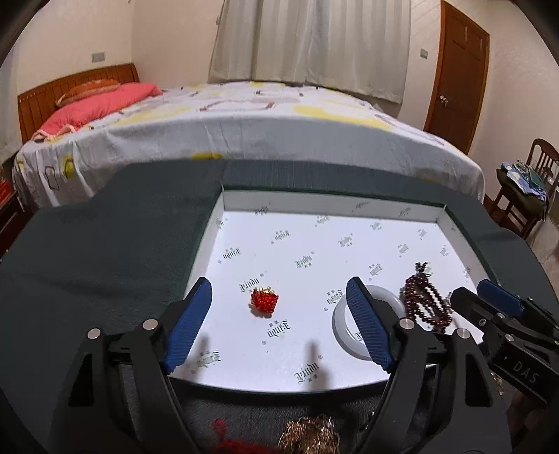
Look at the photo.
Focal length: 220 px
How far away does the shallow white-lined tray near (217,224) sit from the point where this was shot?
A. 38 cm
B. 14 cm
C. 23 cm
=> C.
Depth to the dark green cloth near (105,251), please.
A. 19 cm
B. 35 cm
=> A.
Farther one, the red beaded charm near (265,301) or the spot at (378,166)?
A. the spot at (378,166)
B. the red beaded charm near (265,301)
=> A.
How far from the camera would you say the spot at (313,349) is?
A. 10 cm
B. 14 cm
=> B.
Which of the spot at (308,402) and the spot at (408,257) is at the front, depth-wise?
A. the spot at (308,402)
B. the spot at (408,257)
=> A.
